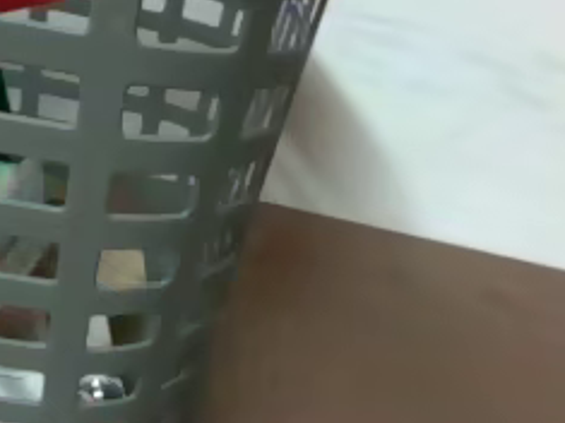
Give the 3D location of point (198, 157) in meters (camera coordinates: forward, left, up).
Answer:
(0.197, 0.021, 0.013)

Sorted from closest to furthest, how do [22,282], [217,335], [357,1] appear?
[22,282], [217,335], [357,1]

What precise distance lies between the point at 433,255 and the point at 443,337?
0.389ft

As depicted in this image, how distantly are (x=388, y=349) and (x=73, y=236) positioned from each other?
313mm

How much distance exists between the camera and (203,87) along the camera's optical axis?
0.187 metres

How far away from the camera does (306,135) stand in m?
0.615

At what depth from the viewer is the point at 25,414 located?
0.231 m

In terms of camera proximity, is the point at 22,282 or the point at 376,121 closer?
the point at 22,282

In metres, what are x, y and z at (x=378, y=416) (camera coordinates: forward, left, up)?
(0.414, -0.051, -0.110)

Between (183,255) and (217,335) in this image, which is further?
(217,335)

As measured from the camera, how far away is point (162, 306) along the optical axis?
221mm

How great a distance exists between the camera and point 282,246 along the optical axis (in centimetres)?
57.1

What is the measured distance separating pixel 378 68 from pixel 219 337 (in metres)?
0.250

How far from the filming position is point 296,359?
44.6 cm

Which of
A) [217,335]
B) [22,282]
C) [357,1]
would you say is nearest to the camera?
[22,282]

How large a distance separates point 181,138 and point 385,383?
28.7 centimetres

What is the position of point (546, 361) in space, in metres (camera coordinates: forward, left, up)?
(0.507, -0.170, -0.097)

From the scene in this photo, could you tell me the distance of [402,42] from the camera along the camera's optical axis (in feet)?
1.909

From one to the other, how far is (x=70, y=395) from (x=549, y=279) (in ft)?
1.567

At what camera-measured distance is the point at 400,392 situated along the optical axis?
44.0cm

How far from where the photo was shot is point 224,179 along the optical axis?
0.680ft

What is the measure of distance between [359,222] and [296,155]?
0.249 ft

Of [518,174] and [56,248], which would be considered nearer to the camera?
[56,248]
